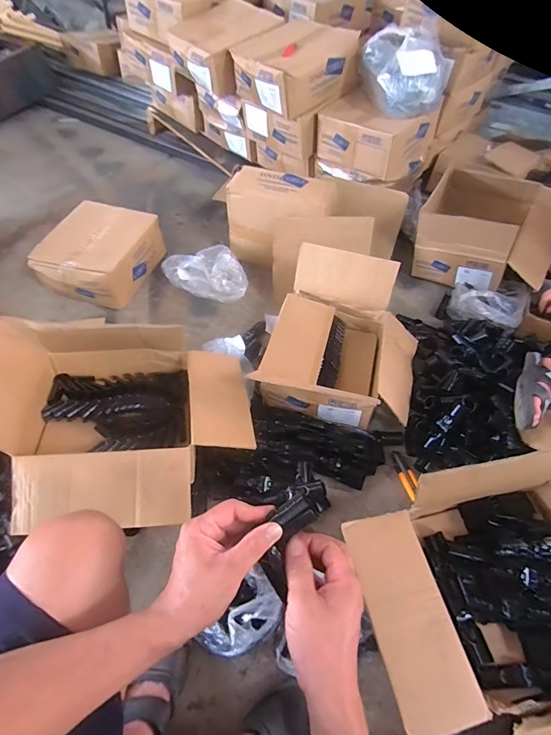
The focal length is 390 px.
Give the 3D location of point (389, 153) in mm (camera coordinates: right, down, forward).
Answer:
(352, -658, 1204)

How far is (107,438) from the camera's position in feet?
2.697

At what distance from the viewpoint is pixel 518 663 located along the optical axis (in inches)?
25.81

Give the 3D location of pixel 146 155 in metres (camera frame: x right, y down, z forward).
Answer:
(-0.614, -1.003, 1.859)

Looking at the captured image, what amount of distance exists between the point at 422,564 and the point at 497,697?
229 mm

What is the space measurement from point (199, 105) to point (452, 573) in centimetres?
178.9

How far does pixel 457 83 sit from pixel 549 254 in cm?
67.6

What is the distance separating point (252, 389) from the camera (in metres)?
0.979

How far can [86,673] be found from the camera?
0.334m

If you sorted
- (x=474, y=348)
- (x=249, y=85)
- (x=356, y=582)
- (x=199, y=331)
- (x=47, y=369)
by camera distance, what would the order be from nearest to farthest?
(x=356, y=582) < (x=47, y=369) < (x=474, y=348) < (x=199, y=331) < (x=249, y=85)

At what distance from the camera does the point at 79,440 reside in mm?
826

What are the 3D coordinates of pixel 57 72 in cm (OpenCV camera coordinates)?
(-116.3, -157.3, 209.6)

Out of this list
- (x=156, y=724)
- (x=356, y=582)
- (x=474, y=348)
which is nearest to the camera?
(x=356, y=582)

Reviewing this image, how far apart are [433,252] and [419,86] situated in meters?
0.485

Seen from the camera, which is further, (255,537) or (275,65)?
(275,65)

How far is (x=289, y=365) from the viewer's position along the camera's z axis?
924mm

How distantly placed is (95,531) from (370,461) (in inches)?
24.30

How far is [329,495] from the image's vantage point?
34.07 inches

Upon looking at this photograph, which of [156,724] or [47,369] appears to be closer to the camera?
[156,724]

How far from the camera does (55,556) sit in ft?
1.341

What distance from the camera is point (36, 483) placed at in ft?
2.275

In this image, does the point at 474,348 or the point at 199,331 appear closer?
the point at 474,348

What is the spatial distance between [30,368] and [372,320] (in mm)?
845
